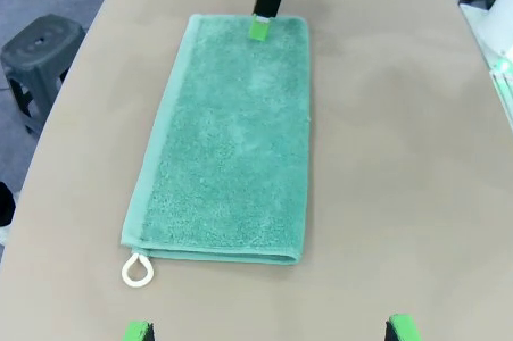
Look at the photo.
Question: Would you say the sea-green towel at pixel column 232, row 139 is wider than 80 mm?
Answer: Yep.

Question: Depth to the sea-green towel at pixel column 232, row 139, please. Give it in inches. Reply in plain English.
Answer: The z-distance from the camera to the sea-green towel at pixel column 232, row 139 is 17.3 in.

